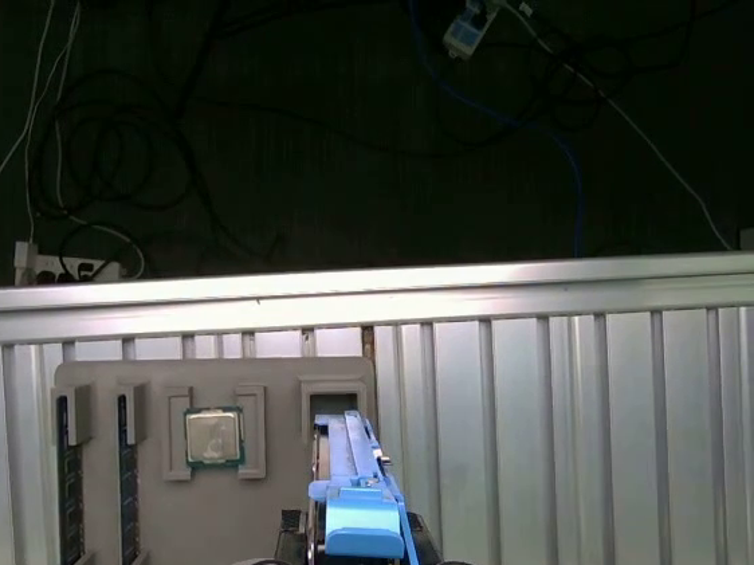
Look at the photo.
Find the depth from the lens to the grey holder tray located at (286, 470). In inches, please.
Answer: 13.6 inches.
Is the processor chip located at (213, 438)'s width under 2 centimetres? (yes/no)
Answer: No.
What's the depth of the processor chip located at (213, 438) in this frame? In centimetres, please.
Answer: 33.4 centimetres.
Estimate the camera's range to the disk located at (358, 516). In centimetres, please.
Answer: 12.1 centimetres.
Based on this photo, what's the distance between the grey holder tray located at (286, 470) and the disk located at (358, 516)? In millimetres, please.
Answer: 233 millimetres.
